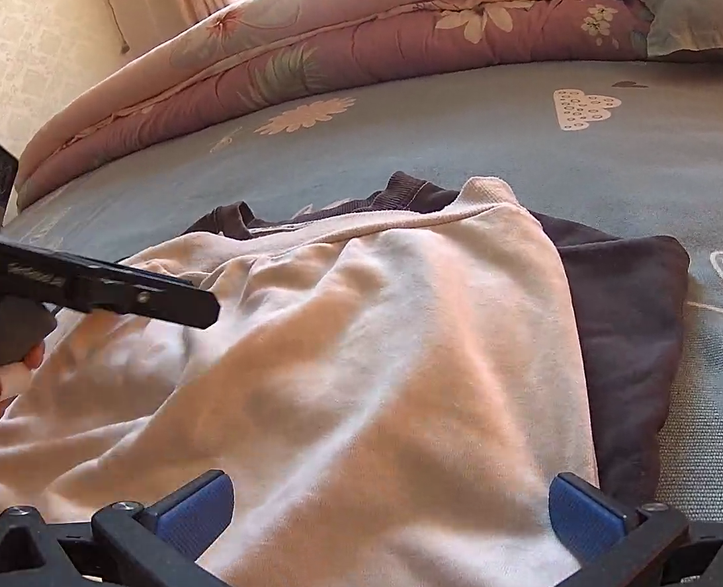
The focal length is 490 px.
Point (662, 193) sits 10.7 inches from the camera.
Point (467, 110) sits 19.5 inches from the camera.
Seen from the camera, point (357, 314) lies at a depth of 8.7 inches.
Point (283, 494) and point (150, 291) are 4.1 inches apart.
